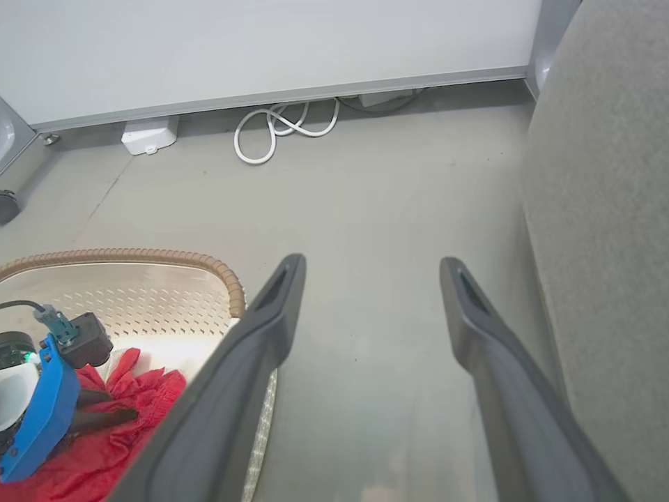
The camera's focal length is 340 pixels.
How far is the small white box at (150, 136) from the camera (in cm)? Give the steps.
True size ≈ 10.3 cm
Endpoints: (121, 139), (176, 134)
Size in pixels = sqrt((176 - 121)^2 + (139 - 134)^2) = 55 px
Depth = focal length * true size / size in pixels = 340 * 10.3 / 55 = 63.7 cm
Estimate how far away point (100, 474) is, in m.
0.274
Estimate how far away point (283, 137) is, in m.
0.627
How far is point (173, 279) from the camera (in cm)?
31.2
